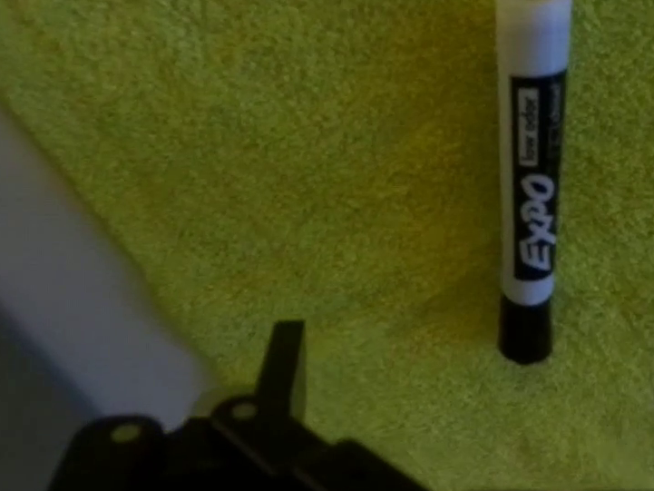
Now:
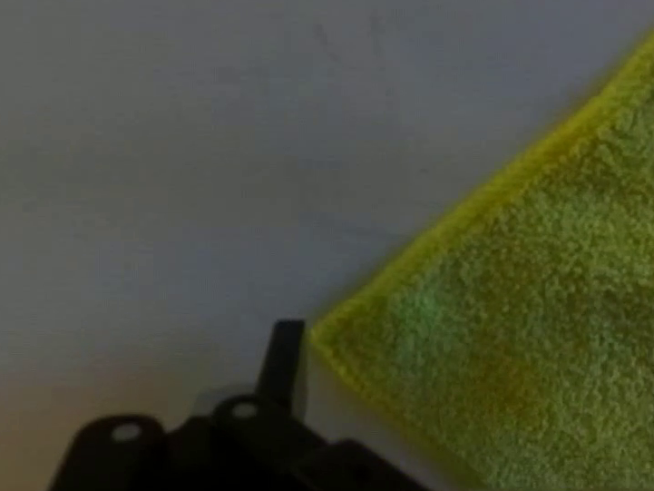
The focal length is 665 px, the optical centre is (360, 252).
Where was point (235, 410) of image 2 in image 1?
on the gripper
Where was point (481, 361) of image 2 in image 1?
out of view
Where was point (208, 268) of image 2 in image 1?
out of view
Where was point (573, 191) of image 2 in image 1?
out of view
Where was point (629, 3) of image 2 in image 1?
out of view
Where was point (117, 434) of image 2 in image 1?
on the gripper
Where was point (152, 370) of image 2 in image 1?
out of view
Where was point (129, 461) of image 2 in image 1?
on the gripper
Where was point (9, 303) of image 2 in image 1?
out of view
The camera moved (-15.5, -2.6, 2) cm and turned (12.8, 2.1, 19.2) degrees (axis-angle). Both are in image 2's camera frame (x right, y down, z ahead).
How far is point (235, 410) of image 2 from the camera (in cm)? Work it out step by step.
Match in image 1: it moves with the camera, so can't triangulate
Depth ≈ 11.2 cm
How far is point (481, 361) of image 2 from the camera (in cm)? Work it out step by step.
Match in image 1: out of view, so can't triangulate
Depth ≈ 17.4 cm
